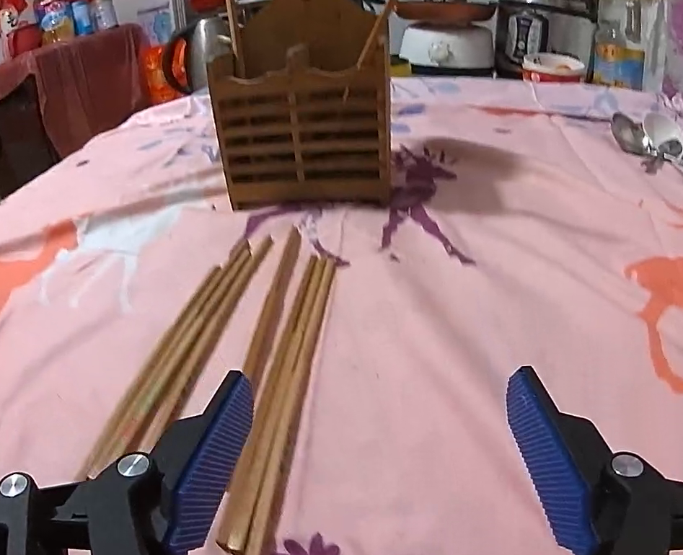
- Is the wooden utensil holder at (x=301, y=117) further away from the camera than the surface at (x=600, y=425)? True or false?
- true
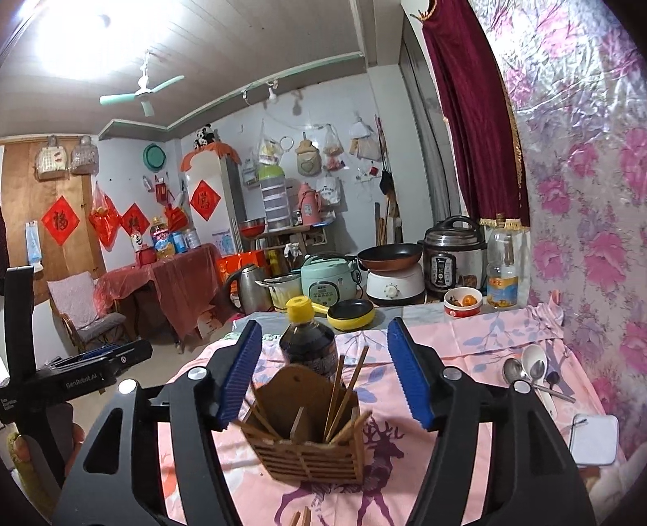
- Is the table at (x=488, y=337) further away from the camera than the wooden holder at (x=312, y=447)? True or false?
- true
